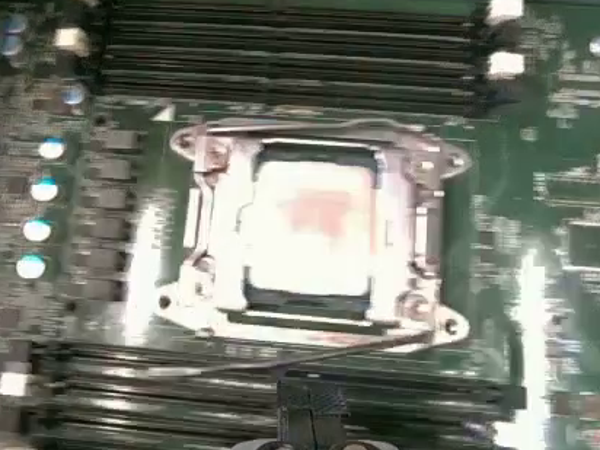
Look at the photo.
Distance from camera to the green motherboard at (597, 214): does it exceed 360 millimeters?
no
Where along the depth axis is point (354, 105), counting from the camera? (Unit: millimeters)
206 millimeters
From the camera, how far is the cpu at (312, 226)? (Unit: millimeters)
194 millimeters
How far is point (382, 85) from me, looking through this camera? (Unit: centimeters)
20.8 centimeters
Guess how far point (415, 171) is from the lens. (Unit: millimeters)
196 millimeters
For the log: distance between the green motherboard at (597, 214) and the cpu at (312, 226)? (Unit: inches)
3.9 inches
